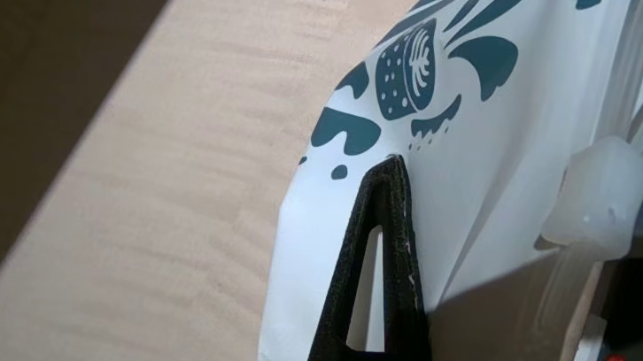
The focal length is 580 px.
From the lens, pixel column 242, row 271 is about 21.1 centimetres away.
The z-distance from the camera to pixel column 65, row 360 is 20.9 centimetres.
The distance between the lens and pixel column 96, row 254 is 22.3 centimetres.
